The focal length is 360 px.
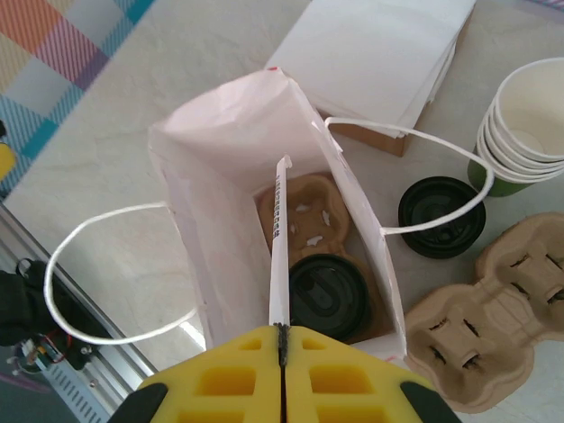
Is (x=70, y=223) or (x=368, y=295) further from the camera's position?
(x=70, y=223)

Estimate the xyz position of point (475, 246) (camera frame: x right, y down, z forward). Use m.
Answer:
(0.233, 0.042, 0.428)

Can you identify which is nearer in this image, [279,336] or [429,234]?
[279,336]

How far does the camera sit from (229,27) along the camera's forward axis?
0.609 meters

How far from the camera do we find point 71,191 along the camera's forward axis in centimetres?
61.3

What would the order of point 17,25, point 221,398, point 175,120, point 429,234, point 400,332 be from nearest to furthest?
point 221,398, point 400,332, point 175,120, point 429,234, point 17,25

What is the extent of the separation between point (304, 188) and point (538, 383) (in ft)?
1.115

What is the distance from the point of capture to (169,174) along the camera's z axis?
0.277 metres

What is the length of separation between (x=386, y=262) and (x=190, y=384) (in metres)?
0.163

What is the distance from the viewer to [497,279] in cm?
35.0

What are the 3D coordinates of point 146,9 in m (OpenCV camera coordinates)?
(-0.285, -0.426, 0.734)

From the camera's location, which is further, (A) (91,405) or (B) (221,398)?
(A) (91,405)

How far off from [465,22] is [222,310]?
44.5cm

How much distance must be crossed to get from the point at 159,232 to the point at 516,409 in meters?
0.510

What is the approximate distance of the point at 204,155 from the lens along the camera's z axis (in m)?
0.330

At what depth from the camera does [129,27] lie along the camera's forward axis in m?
0.727

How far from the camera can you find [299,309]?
13.60 inches

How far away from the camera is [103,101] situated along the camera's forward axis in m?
0.644

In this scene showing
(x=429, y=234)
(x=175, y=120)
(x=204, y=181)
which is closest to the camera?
(x=175, y=120)

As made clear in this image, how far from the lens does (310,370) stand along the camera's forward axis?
0.224ft

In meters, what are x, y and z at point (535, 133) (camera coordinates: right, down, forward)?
(0.241, -0.074, 0.336)

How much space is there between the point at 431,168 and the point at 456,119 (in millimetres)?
77

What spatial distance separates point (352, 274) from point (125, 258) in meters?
0.378
